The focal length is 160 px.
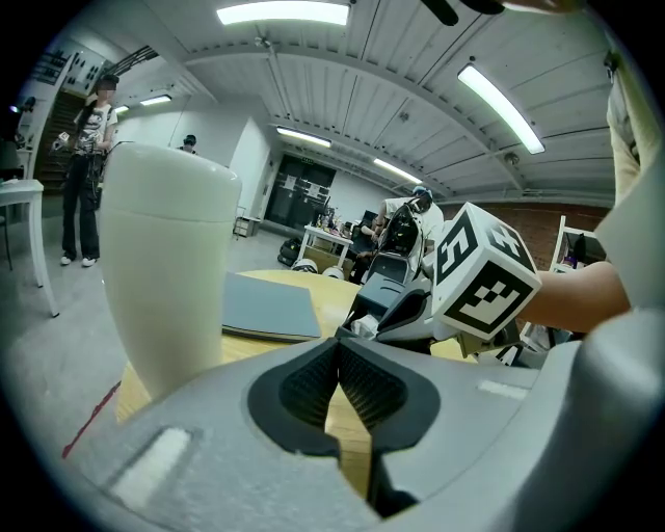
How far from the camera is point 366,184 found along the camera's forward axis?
4.151 meters

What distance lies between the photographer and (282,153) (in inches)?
151.45

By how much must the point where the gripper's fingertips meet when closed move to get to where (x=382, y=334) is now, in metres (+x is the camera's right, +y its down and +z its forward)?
(0.060, 0.048, 0.095)

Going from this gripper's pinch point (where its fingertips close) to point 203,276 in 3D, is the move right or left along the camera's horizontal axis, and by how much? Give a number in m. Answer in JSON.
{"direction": "left", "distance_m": 0.058}

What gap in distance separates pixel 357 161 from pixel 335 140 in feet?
3.226

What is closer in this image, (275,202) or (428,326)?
(428,326)

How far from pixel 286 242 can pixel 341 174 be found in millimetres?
2790

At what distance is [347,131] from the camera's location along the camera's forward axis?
2.749 meters

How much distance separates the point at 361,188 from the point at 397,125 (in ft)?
7.058

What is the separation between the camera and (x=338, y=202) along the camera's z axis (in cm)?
418.9

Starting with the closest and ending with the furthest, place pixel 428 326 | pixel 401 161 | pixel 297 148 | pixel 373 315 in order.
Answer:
pixel 428 326
pixel 373 315
pixel 401 161
pixel 297 148

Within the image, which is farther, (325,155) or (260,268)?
(325,155)

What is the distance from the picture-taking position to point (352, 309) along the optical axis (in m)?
0.271

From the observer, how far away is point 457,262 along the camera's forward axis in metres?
0.100

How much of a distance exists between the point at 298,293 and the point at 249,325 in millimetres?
133

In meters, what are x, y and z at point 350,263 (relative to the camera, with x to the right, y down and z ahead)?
(0.212, 0.017, 2.080)

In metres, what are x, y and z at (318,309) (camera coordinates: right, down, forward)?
(-0.032, 0.093, 0.302)

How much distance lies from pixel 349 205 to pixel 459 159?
2.848 m

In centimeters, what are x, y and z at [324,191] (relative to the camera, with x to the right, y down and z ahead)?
(-27.8, -194.9, 411.5)

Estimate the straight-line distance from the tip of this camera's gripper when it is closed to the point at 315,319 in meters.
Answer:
0.144

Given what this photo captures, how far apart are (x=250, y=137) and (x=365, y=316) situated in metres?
3.844

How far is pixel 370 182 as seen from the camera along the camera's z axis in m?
4.149

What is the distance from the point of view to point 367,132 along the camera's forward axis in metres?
2.576

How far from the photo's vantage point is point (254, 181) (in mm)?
3330

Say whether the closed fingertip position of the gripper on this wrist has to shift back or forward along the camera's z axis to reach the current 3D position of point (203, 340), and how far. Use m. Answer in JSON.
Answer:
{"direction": "back", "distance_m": 0.054}

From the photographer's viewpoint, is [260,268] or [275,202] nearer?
[260,268]

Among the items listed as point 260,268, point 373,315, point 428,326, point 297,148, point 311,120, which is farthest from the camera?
point 297,148
